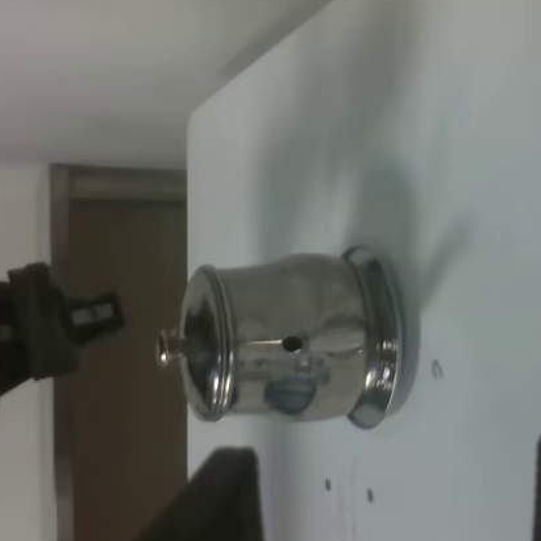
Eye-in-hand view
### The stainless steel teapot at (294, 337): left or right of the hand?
left

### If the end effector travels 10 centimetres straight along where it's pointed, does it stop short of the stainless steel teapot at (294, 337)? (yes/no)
yes

